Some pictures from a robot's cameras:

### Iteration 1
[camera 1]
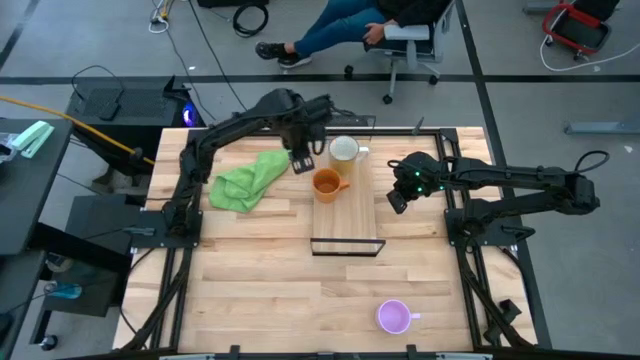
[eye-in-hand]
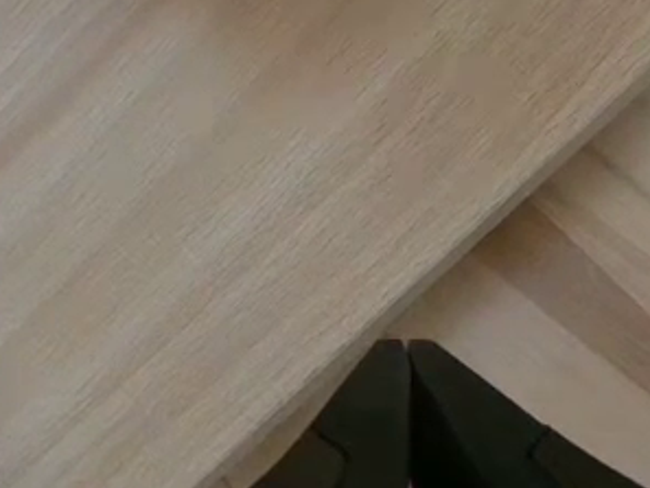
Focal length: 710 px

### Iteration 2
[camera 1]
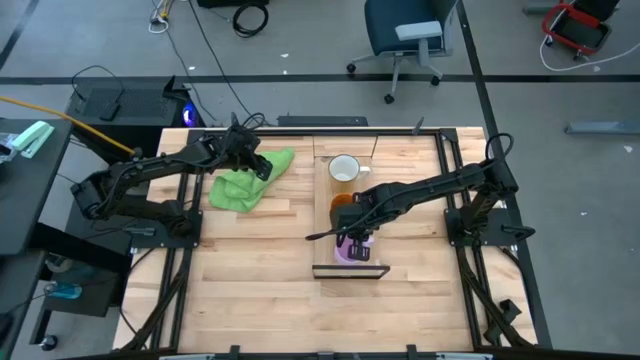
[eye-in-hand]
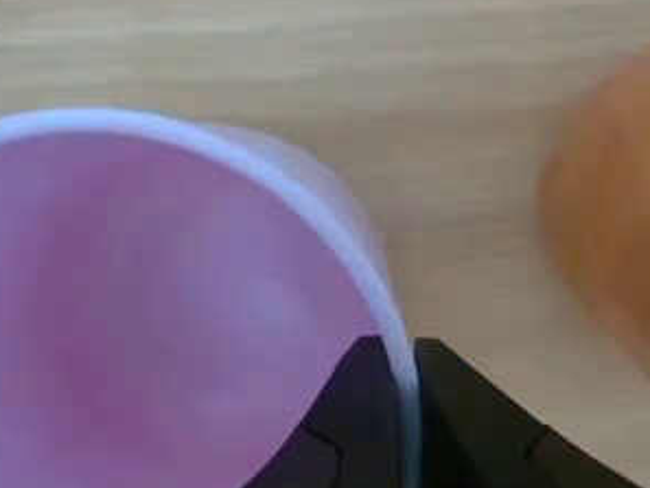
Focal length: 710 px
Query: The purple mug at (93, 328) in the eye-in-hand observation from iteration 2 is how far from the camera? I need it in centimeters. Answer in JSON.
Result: {"estimate_cm": 14.9}
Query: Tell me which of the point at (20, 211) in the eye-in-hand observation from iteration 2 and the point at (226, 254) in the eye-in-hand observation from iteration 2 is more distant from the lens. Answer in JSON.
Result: {"estimate": "point at (226, 254) in the eye-in-hand observation from iteration 2"}
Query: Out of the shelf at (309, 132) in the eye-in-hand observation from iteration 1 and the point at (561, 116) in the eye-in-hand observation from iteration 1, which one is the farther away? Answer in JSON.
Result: {"estimate": "shelf at (309, 132) in the eye-in-hand observation from iteration 1"}
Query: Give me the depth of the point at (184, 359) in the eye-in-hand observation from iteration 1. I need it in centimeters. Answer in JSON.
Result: {"estimate_cm": 21.0}
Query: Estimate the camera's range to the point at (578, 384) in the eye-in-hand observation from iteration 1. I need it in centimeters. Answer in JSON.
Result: {"estimate_cm": 20.9}
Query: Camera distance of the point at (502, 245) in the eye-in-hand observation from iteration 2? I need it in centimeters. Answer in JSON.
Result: {"estimate_cm": 18.3}
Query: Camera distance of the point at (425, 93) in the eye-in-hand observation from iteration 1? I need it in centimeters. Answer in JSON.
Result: {"estimate_cm": 19.7}
